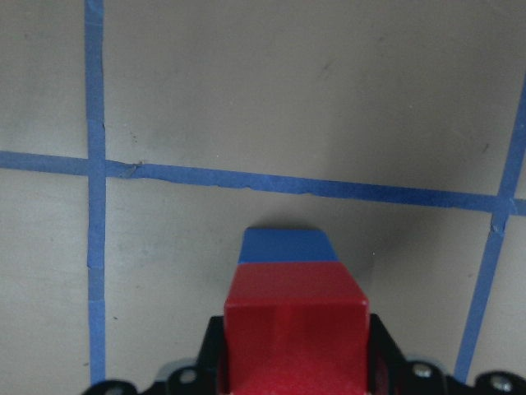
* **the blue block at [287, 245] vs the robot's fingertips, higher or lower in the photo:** Higher.
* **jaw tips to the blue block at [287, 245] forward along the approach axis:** 4.3 cm.
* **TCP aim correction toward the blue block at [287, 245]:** Left 0.0 cm / up 3.0 cm.
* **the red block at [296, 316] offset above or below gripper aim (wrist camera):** Up 1.9 cm.
